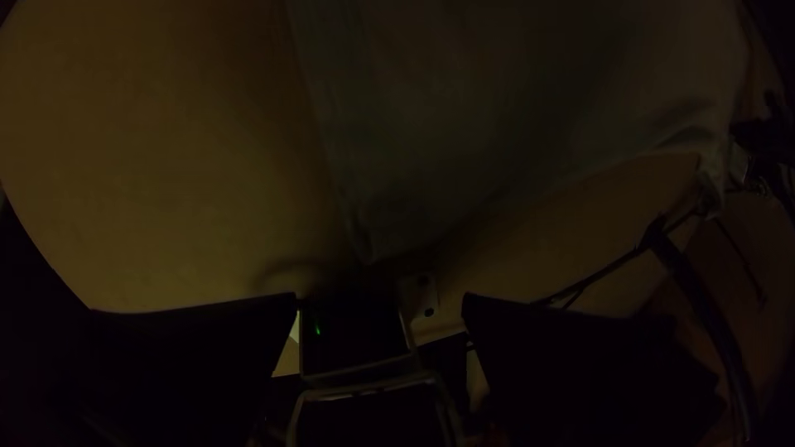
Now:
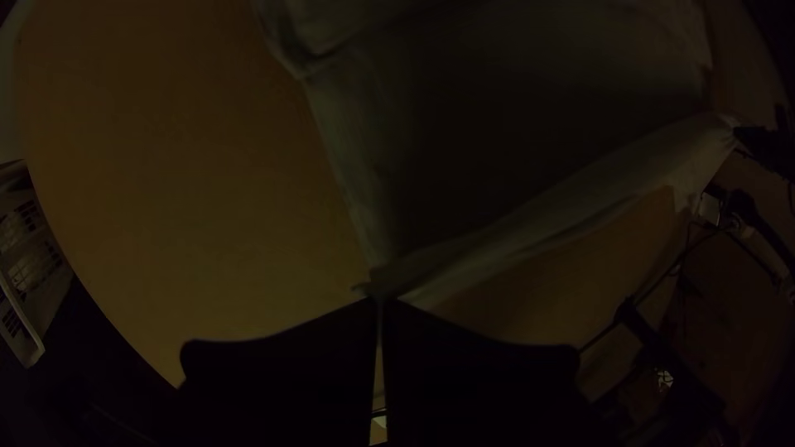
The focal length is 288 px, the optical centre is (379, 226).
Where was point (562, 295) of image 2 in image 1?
[608, 146]
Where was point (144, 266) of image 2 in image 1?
out of view
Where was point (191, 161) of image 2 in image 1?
out of view
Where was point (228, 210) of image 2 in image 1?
out of view
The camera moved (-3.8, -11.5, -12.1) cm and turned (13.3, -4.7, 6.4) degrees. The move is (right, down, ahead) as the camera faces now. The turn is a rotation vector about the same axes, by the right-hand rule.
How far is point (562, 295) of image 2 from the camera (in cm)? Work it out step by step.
Match in image 1: (608, 146)
Lens distortion: too large to triangulate
Estimated depth ~ 26.2 cm
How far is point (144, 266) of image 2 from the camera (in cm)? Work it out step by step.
Match in image 1: out of view, so can't triangulate
Estimated depth ~ 18.0 cm
